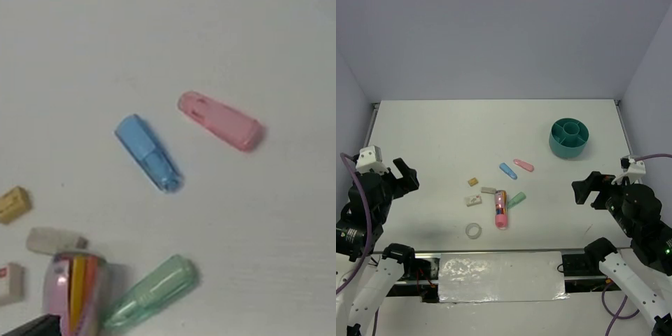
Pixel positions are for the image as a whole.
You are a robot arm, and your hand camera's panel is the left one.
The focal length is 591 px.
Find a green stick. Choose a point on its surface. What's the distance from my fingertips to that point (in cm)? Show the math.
Where the fingertips would meet: pixel (231, 331), depth ≈ 14.9 cm
Green stick: pixel (149, 293), depth ≈ 45.5 cm
Ahead = object depth − fingertip depth = 45.5 − 14.9 = 30.6 cm
Right of the fingertips ≈ -7.6 cm
Down from the fingertips ≈ 1.0 cm
Distance = √(ahead² + right² + down²) = √(30.6² + (-7.6)² + 1.0²) = 31.5 cm
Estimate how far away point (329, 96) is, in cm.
46.7
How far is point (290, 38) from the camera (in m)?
0.50
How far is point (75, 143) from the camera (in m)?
0.54
